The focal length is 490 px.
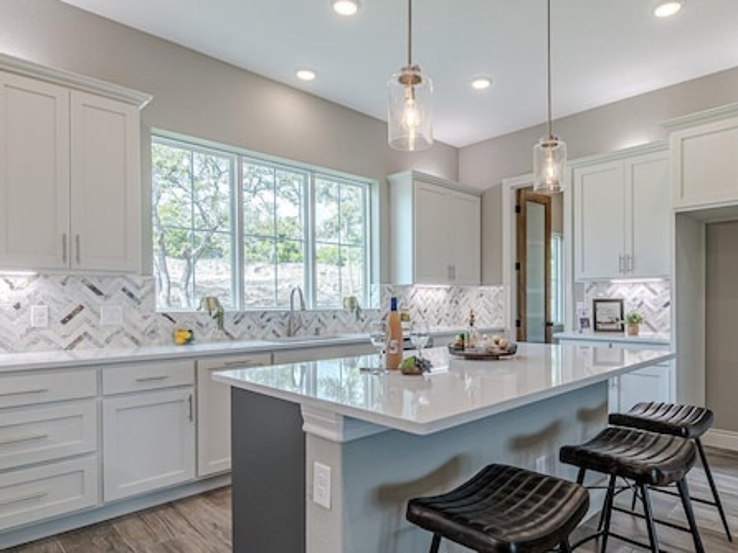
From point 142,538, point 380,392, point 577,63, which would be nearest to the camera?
point 380,392

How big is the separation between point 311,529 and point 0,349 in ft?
7.97

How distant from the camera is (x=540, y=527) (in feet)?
4.12

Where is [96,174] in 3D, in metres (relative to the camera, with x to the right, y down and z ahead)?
(-1.61, -0.60, 3.12)

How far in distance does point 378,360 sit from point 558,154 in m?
1.55

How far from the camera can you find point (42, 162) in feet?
9.62

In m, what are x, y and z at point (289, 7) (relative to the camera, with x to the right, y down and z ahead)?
(-0.48, -1.68, 3.22)

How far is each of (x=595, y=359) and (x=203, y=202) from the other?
10.0 ft

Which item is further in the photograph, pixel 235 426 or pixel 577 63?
pixel 577 63

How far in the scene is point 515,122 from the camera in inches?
202

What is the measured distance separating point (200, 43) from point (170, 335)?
6.91 feet

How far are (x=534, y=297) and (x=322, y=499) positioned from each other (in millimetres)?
4581

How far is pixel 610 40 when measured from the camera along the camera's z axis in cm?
345

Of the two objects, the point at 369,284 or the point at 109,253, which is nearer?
the point at 109,253

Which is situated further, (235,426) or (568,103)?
(568,103)

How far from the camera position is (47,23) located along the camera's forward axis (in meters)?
3.23

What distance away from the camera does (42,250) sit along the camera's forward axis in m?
2.90

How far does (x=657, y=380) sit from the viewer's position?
3.58m

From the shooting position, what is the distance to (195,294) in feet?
12.7

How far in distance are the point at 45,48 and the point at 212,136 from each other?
1066mm

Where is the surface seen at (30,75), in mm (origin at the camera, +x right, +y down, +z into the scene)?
(-1826, -1085, 2903)

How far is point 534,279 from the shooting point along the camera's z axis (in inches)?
221

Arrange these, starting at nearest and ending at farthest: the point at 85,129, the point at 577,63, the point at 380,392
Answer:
1. the point at 380,392
2. the point at 85,129
3. the point at 577,63
